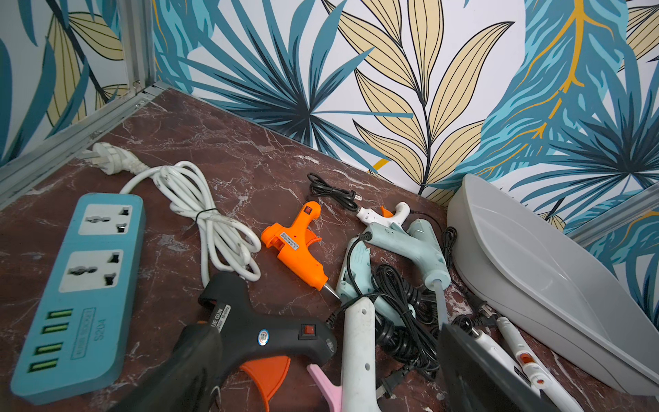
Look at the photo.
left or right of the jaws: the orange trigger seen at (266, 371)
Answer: Left for the orange trigger seen at (266, 371).
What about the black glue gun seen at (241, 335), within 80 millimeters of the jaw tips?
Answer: No
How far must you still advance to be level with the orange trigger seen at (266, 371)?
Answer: Roughly 2.4 inches ahead of the tips.
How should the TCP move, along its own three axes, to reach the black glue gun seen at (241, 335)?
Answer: Move the gripper 3.1 inches left, 4.0 inches down and 2.8 inches forward.
